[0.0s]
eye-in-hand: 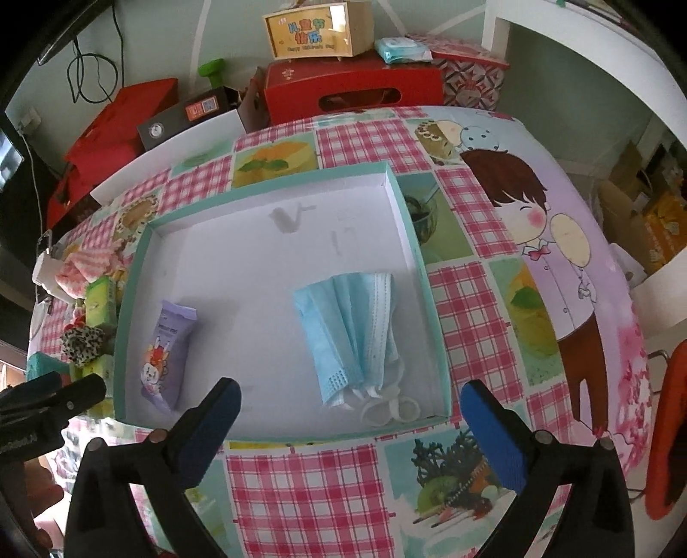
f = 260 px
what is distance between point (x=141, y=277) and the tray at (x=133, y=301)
I'd say 3.1 cm.
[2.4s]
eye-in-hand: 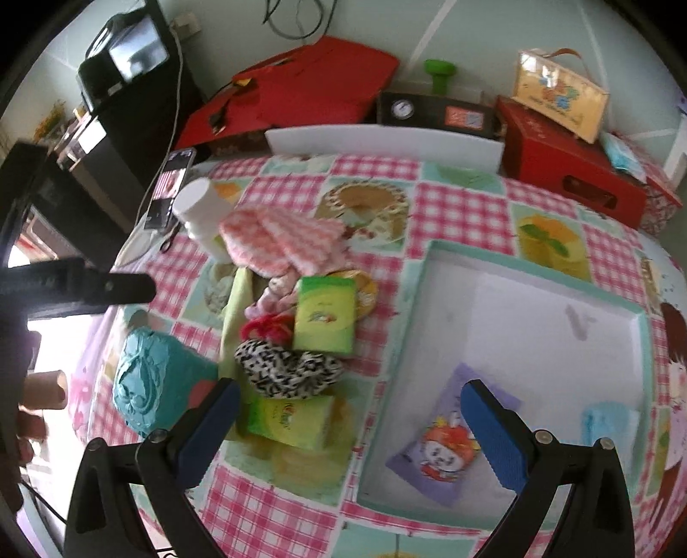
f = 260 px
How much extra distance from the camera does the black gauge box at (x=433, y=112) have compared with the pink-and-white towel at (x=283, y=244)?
Around 5.6 cm, I think.
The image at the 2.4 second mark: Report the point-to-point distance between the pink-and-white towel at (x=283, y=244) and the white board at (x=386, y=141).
~25.5 cm
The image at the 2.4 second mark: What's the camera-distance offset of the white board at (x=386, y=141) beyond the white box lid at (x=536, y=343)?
15.6 cm, approximately.
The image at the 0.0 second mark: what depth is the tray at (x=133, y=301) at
21.8 cm from the camera.
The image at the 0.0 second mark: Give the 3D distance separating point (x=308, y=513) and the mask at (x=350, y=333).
~14.4 cm
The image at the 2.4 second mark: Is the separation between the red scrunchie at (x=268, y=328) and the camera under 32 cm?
yep
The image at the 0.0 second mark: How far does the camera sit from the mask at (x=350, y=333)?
Its depth is about 17.3 cm.
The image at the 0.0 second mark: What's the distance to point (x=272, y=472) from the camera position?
16.5 cm or so.
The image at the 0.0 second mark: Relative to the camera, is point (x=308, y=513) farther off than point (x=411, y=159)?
nope
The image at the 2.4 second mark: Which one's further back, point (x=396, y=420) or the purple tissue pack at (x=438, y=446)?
I think point (x=396, y=420).
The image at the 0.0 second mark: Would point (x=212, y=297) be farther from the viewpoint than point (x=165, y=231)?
nope
